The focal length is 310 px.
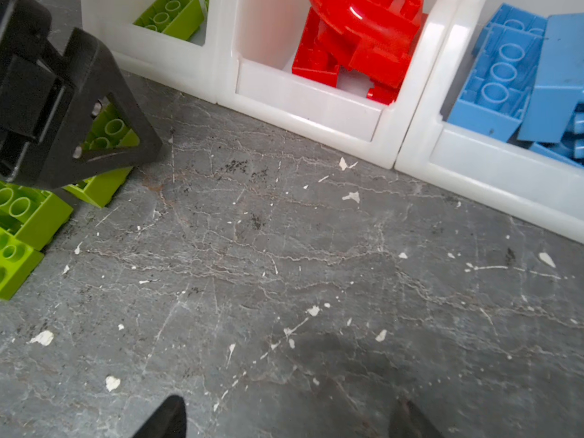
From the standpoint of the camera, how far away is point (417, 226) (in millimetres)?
189

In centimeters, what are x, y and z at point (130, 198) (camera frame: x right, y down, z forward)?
(-11.0, -1.3, 21.4)

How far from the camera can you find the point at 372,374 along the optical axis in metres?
0.16

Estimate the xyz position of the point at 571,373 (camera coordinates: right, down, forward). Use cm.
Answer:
(13.5, 7.0, 15.0)

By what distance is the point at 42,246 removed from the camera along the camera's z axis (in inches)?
7.76

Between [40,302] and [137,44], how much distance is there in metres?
0.17

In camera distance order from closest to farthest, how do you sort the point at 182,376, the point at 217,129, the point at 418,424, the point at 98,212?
the point at 418,424
the point at 182,376
the point at 98,212
the point at 217,129

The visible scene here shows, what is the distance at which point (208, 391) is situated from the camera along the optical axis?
0.519ft

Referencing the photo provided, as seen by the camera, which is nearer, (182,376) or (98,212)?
(182,376)

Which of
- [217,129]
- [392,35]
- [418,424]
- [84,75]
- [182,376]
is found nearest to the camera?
[418,424]

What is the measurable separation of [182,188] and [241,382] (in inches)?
4.85

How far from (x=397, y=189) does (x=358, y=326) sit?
86mm

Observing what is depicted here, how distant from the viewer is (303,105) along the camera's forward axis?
186 mm

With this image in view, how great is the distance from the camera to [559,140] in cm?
16.9

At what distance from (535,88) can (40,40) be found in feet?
0.73

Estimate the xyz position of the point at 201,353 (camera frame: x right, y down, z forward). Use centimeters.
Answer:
(-4.9, 6.8, 16.6)

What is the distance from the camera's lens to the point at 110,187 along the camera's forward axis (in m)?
0.21

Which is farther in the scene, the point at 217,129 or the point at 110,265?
the point at 217,129

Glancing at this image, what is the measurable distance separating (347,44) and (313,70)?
0.03 m

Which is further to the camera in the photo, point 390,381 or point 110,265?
point 110,265

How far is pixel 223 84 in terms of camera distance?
20.0 centimetres

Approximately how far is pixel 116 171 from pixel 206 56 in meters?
0.09

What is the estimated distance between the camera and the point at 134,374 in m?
0.16
